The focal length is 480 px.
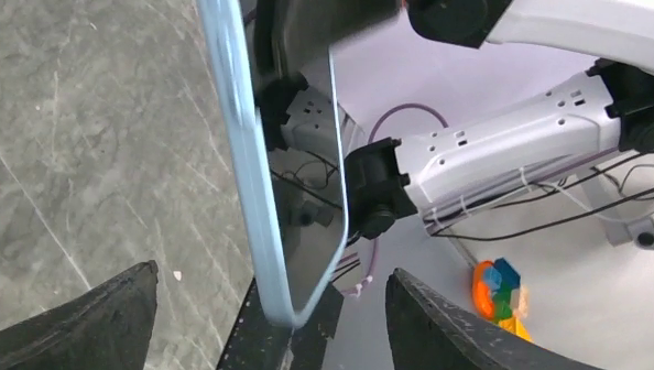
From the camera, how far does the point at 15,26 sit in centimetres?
39.5

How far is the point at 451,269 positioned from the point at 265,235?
0.790m

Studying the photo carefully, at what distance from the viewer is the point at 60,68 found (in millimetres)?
412

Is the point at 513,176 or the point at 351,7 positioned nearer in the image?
the point at 351,7

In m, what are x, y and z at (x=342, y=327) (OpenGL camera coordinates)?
(0.018, -0.170, -0.559)

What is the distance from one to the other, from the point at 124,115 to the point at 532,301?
110.1cm

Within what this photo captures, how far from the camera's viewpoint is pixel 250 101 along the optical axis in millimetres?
136

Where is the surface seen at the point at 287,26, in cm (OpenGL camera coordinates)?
(-1.2, 4.7, -14.4)

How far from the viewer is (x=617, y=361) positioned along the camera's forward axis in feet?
4.455

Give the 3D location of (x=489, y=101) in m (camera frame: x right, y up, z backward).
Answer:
(0.248, 0.126, -0.762)

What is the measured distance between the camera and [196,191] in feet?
1.564

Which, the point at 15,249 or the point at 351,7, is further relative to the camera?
the point at 15,249

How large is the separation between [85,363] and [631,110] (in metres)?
0.457

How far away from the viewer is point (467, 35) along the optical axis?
0.328 metres

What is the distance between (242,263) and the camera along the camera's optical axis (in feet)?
1.579

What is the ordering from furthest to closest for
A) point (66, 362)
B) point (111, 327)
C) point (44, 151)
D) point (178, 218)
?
point (178, 218)
point (44, 151)
point (111, 327)
point (66, 362)

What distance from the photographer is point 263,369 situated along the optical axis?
0.438 m

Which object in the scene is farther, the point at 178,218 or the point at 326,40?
the point at 178,218

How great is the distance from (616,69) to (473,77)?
319mm

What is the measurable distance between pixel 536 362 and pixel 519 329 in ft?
2.774

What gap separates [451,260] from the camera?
2.978 ft

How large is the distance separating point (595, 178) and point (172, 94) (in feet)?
2.181

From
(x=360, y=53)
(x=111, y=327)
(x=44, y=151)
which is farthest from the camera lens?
(x=360, y=53)
